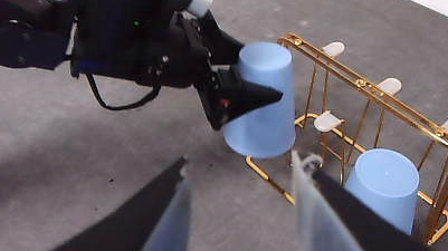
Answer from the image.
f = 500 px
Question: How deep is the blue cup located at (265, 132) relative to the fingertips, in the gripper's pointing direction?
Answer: The blue cup located at (265, 132): 0.345 m.

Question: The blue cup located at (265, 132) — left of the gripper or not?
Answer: No.

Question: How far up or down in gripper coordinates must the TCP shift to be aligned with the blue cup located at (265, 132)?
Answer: Shift 0.167 m down.

